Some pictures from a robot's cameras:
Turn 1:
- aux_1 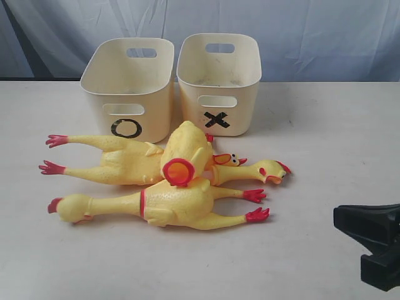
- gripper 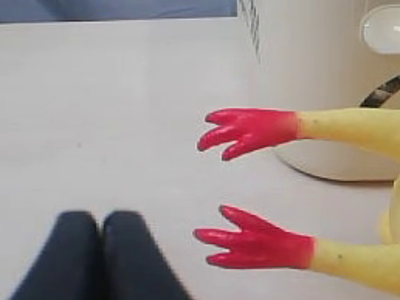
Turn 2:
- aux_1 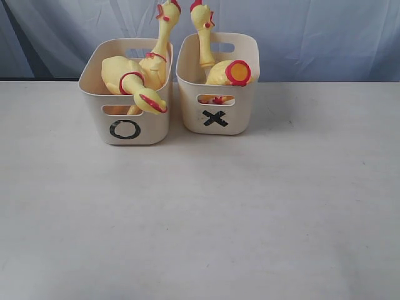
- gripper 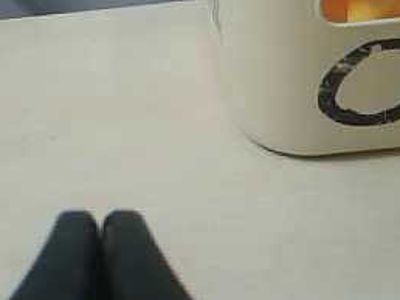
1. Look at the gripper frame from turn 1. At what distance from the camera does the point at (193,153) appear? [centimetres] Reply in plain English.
I'd say 51.6 cm.
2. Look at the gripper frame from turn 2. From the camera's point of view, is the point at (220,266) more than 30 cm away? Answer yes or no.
Yes
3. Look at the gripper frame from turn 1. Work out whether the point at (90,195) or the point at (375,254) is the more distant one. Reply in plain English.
That would be the point at (90,195).
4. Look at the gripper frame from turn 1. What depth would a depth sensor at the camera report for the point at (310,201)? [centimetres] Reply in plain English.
Looks like 47.6 cm.
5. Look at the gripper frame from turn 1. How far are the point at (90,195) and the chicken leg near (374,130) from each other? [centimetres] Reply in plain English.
About 19.6 cm.
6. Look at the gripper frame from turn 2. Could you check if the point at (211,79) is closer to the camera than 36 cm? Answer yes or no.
No
